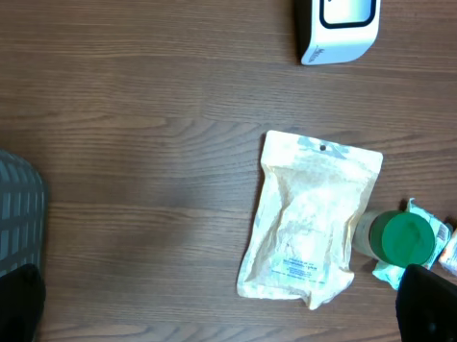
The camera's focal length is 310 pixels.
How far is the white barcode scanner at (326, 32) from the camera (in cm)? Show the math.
Physical size ≈ 9.8 cm
Opposite edges: (297, 32), (376, 32)
Size in pixels = 376 − 297 = 79 px
Depth = focal length × physical size / size in pixels = 310 × 9.8 / 79 = 38.5 cm
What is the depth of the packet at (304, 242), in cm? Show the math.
Physical size ≈ 21.8 cm
Opposite edges: (293, 298), (325, 141)
Size in pixels = √((325 − 293)² + (298 − 141)²) = 160 px
Depth = focal length × physical size / size in pixels = 310 × 21.8 / 160 = 42.2 cm
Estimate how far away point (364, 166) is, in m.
0.415
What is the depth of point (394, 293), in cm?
44.4
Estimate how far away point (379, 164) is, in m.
0.409
